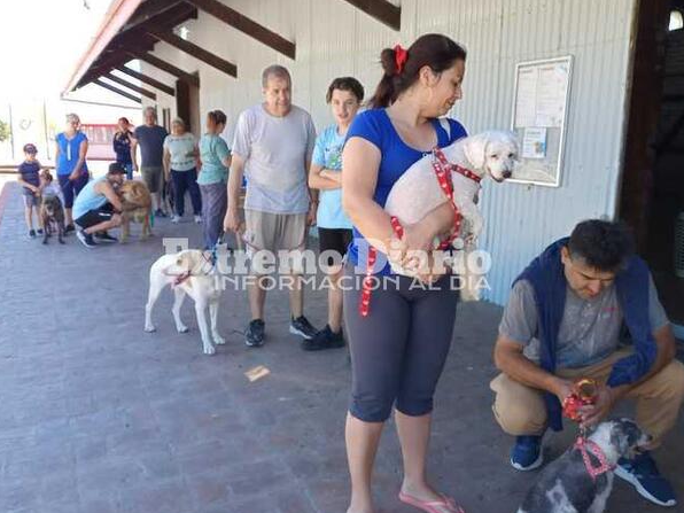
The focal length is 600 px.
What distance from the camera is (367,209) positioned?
1.88 metres

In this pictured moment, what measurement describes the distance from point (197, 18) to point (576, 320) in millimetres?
12293

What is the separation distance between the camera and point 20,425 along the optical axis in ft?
10.2

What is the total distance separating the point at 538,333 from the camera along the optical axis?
2573 mm

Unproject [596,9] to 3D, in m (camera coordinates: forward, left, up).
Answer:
(4.06, -1.70, 1.65)

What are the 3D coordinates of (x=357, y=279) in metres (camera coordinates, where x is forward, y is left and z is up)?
(2.11, -0.05, -0.08)

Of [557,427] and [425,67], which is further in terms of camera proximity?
[557,427]

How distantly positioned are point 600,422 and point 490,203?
3119mm

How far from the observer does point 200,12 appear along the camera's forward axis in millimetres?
12546

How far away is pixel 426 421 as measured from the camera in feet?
7.81

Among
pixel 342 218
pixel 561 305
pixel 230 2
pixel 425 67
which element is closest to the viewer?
pixel 425 67

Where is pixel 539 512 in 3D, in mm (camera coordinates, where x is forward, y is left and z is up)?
(2109, -697, -902)

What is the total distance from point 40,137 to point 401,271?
2455 inches

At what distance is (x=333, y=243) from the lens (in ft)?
13.1

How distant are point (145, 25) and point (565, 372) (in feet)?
37.2

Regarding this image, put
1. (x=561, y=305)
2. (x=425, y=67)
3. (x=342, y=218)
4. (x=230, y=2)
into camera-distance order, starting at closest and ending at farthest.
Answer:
(x=425, y=67), (x=561, y=305), (x=342, y=218), (x=230, y=2)

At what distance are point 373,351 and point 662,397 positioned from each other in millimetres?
1390

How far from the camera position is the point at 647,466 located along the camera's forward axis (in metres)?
2.61

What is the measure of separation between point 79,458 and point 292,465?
101cm

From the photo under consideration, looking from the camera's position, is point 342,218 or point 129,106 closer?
point 342,218

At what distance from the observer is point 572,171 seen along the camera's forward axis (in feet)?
14.3

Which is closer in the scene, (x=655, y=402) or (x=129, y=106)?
(x=655, y=402)

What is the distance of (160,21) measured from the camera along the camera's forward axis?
38.7ft
